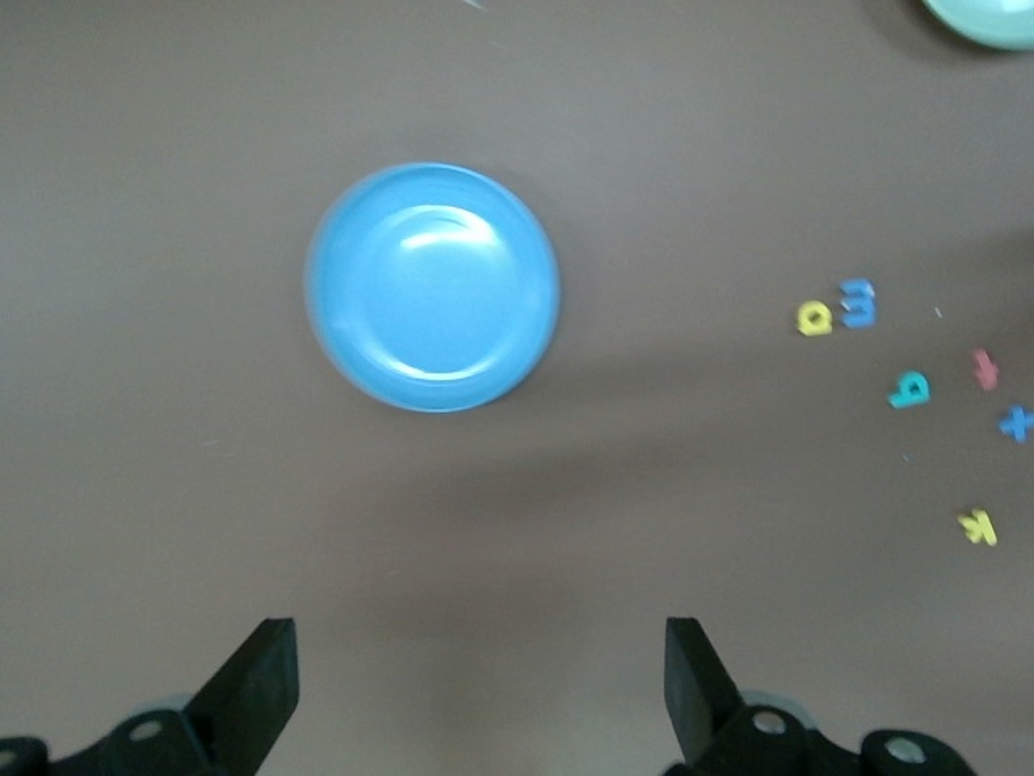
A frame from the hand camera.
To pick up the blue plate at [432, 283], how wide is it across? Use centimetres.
20.2

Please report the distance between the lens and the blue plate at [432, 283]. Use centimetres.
51.6

